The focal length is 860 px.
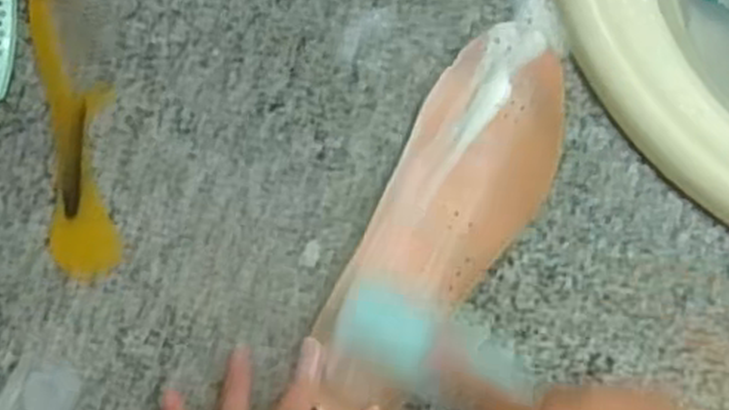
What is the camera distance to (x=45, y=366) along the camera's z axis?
489 mm

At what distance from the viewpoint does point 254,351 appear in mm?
486

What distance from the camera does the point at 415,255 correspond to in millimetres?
475

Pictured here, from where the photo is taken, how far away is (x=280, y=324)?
1.597 ft

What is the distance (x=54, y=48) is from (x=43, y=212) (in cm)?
9.8

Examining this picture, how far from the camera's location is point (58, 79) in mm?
505

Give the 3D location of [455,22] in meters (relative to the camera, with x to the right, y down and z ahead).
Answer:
(0.053, -0.106, 0.492)

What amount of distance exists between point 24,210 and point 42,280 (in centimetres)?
4.2

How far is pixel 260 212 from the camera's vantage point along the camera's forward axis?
494 mm

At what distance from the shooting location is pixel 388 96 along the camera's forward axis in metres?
0.49

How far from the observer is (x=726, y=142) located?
477 millimetres

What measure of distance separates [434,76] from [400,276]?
11.6 centimetres

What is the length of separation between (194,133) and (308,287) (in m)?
0.11

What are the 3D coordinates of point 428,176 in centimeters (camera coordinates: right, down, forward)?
(3.6, -1.6, 48.0)

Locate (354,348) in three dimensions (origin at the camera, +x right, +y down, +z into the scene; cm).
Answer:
(-0.5, 7.7, 47.1)

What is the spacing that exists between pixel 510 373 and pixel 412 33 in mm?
199

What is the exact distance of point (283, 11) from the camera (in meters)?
0.50
